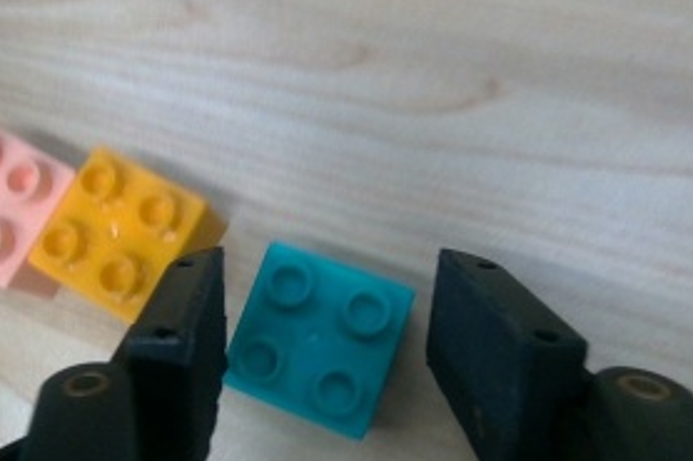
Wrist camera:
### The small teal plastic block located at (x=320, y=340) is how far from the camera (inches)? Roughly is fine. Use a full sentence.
The range from the camera to the small teal plastic block located at (x=320, y=340) is 4 inches.

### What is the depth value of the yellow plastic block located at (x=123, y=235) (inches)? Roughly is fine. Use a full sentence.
Looking through the camera, the yellow plastic block located at (x=123, y=235) is about 5 inches away.

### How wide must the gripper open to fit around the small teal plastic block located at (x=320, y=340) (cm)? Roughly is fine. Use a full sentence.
A gripper closing on the small teal plastic block located at (x=320, y=340) needs an opening of about 3 centimetres.

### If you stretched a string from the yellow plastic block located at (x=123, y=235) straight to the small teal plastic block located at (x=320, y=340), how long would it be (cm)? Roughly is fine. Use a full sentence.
A string stretched from the yellow plastic block located at (x=123, y=235) to the small teal plastic block located at (x=320, y=340) would measure 5 centimetres.

